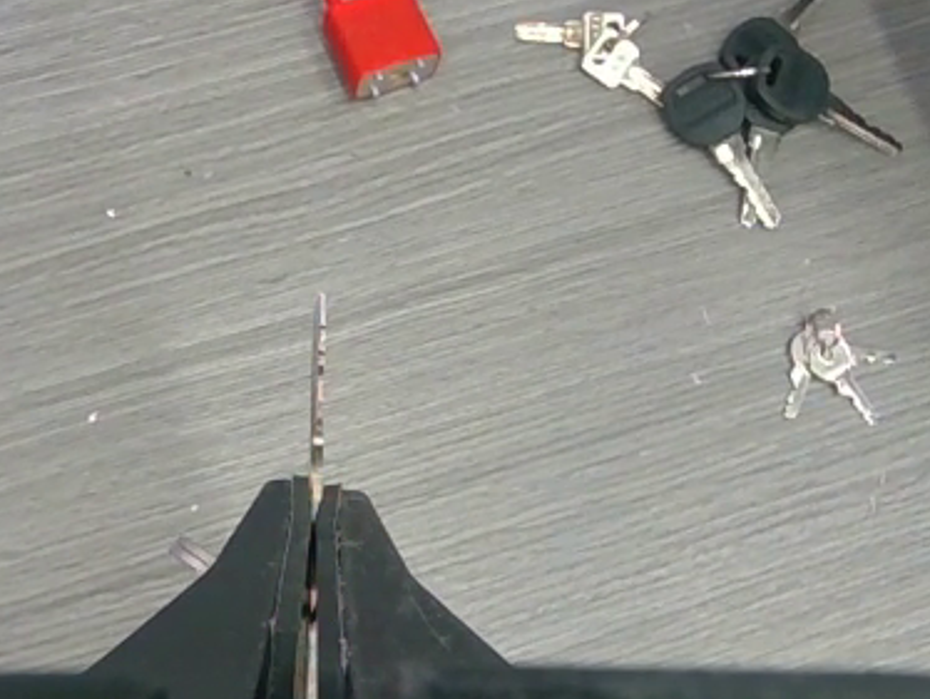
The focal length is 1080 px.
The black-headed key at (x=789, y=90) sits 37.7 cm from the camera.
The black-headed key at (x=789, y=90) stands 1.8 cm high.
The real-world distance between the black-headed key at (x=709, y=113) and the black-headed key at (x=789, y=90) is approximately 2.8 cm.
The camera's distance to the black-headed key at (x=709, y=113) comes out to 38.0 cm.
